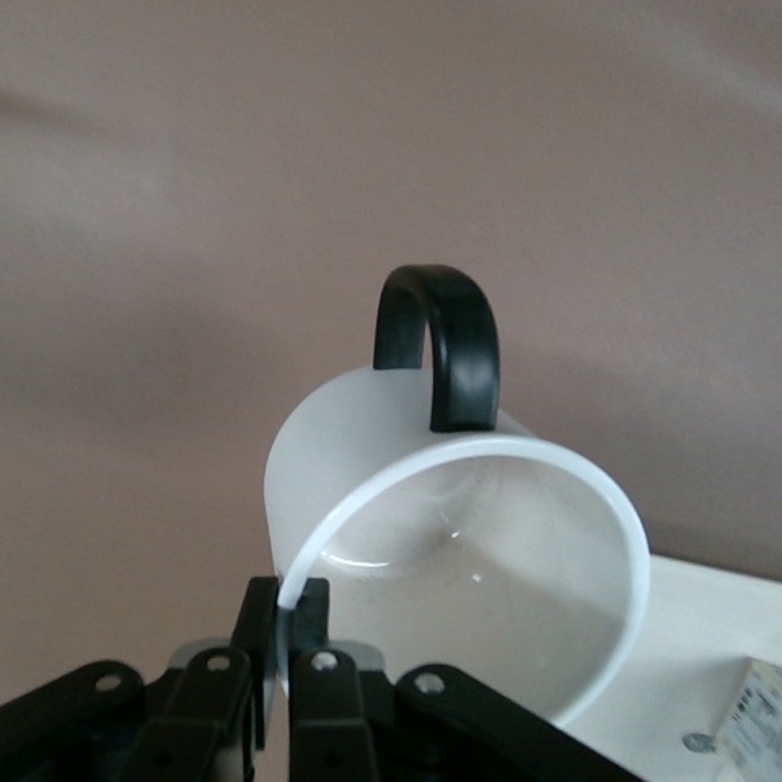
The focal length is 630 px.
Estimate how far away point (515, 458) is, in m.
0.21
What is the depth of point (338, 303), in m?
0.43
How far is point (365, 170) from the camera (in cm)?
41.6
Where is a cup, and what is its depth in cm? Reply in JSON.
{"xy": [474, 546], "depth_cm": 22.5}
